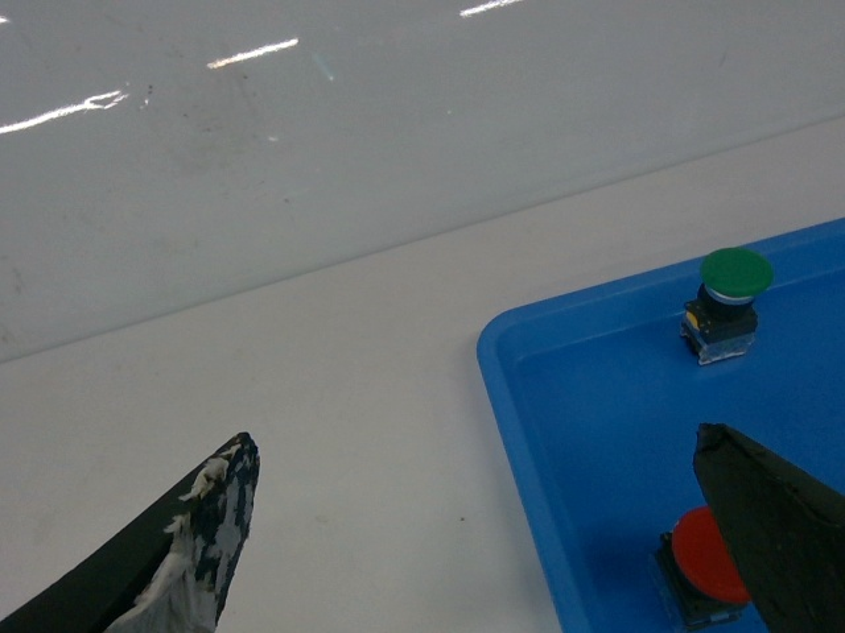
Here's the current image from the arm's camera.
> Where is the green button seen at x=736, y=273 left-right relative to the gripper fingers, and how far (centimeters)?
16.9 cm to the right.
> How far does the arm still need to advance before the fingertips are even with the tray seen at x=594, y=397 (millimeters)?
It's 210 mm.
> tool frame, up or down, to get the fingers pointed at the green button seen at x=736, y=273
The gripper should go down.
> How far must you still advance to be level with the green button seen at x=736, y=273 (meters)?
Approximately 0.208 m.
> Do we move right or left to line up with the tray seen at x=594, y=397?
My answer: right.
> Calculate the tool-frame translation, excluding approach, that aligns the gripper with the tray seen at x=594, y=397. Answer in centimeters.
You'd move 10.1 cm to the right and 15.0 cm down.
